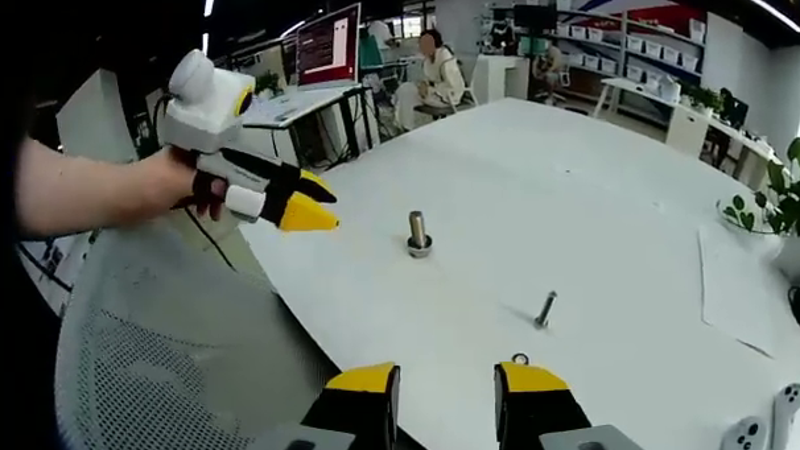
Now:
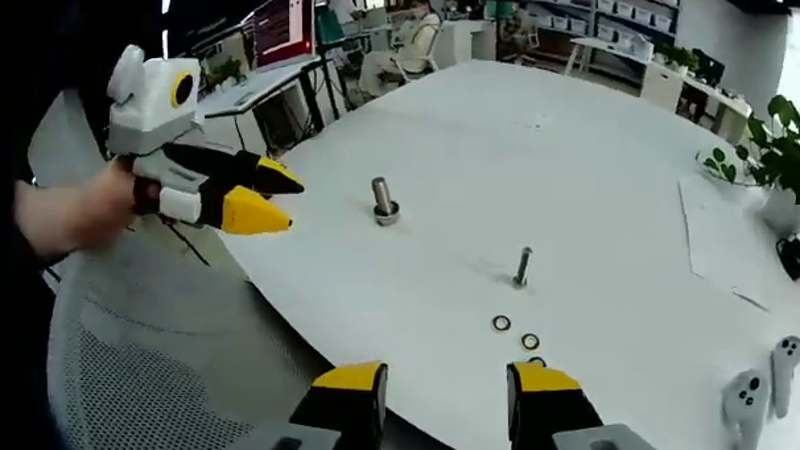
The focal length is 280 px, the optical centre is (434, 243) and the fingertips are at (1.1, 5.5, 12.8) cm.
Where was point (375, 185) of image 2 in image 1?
[412, 218]
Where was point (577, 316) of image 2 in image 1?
[593, 358]
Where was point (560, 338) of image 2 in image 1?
[575, 378]
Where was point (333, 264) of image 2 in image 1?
[364, 289]
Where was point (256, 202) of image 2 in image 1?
[311, 206]
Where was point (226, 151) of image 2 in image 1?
[272, 161]
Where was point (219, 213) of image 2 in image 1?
[281, 212]
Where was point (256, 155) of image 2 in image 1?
[297, 168]
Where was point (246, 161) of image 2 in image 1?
[291, 173]
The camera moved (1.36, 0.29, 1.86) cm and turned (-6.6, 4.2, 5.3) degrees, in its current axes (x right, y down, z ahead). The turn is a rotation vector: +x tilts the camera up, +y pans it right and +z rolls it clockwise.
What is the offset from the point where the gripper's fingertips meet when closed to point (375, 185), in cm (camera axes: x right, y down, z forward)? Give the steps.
Same point in image 1: (412, 218)
Lens distortion: too large to triangulate
Estimated depth ≈ 34.2 cm
Right of the camera ≈ -7.5 cm
Down from the camera ≈ -7.4 cm
Offset = (right, down, depth) − fingertips = (-7.5, -7.4, 34.2) − (1.1, 5.5, 12.8) = (-8.6, -12.9, 21.4) cm
Between the fingers? no
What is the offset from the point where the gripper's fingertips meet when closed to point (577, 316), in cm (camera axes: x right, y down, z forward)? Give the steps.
Same point in image 1: (593, 358)
Lens distortion: too large to triangulate
Estimated depth ≈ 26.5 cm
Right of the camera ≈ 15.3 cm
Down from the camera ≈ 7.8 cm
Offset = (right, down, depth) − fingertips = (15.3, 7.8, 26.5) − (1.1, 5.5, 12.8) = (14.2, 2.3, 13.7) cm
Between the fingers? no
